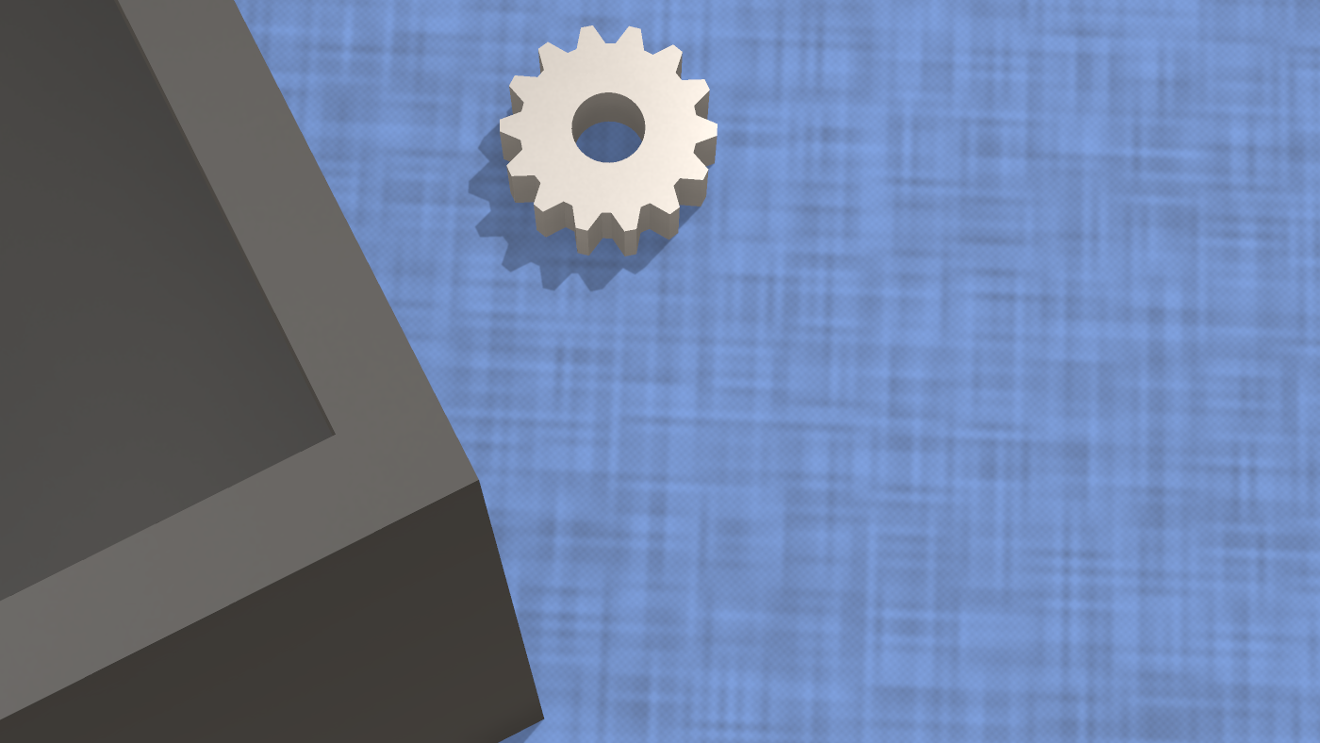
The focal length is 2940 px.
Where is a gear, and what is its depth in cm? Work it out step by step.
Pixel: (592, 100)
Edges: (500, 138), (716, 143)
Apparent size = √((716 - 500)² + (143 - 138)²) = 216 px
Actual size ≈ 3.8 cm
Depth = focal length · actual size / apparent size = 2940 · 3.8 / 216 = 51.7 cm
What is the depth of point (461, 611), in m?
0.365
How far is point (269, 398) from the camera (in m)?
0.521
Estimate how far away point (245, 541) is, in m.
0.295
